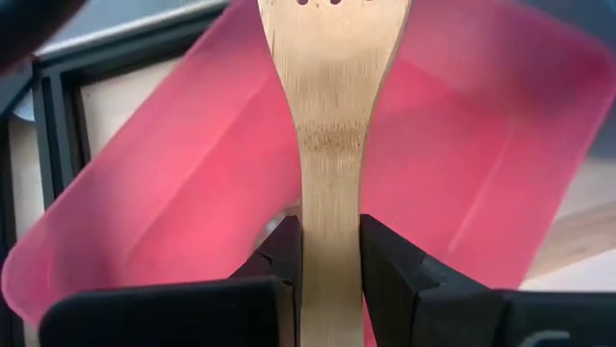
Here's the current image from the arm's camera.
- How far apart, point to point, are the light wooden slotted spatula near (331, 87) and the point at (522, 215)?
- Around 6.9 in
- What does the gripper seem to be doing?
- Holding a utensil over a pink container, perhaps picking it up or putting it away
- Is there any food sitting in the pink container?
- No, I can't see any food in it.
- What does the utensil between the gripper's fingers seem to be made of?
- Light-coloured wood or bamboo
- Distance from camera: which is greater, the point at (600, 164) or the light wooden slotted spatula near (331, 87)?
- The point at (600, 164)
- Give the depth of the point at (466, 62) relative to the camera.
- Around 8.7 in
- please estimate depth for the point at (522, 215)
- Around 8.0 in
